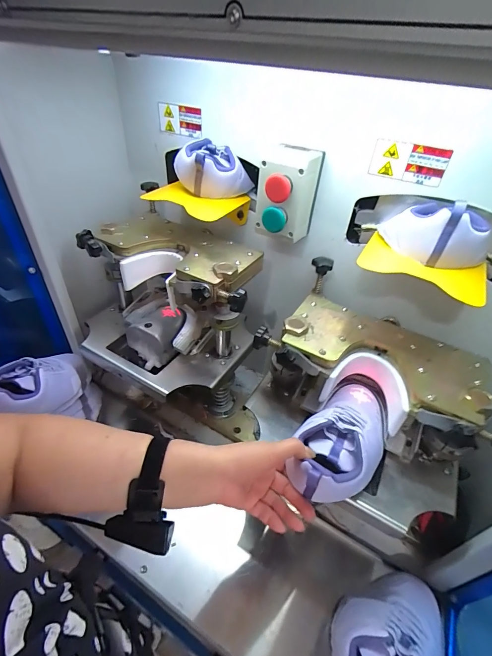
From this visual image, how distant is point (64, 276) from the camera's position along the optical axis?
65.0 cm

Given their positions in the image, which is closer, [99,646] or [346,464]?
[99,646]

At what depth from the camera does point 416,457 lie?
463 mm

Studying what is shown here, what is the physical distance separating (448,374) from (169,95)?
59.4 cm

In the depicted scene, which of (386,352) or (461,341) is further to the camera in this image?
(461,341)

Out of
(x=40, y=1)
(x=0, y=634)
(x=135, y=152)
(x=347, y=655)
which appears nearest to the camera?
(x=0, y=634)

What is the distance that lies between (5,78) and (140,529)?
23.45 inches

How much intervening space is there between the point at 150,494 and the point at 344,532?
0.394 m

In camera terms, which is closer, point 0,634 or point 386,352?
point 0,634

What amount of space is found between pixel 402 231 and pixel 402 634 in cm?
50.1

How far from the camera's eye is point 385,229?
0.445 meters

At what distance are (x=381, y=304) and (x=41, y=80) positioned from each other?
58.5cm

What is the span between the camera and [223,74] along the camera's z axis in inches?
17.14

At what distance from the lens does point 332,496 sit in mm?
388

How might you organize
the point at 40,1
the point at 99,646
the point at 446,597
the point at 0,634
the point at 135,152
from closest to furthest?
the point at 0,634
the point at 99,646
the point at 40,1
the point at 446,597
the point at 135,152

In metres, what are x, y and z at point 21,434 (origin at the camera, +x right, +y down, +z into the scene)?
(-0.229, 0.109, 0.323)

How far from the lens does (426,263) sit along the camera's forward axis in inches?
15.85

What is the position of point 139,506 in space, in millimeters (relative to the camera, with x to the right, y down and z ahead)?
(-111, 185, 329)

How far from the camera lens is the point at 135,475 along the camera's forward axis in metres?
0.332

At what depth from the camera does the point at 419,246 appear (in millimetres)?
397

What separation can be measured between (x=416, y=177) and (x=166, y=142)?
44.2cm

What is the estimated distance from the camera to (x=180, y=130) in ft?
1.818

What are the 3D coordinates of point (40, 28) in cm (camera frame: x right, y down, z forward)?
(-21.0, -30.5, 32.3)
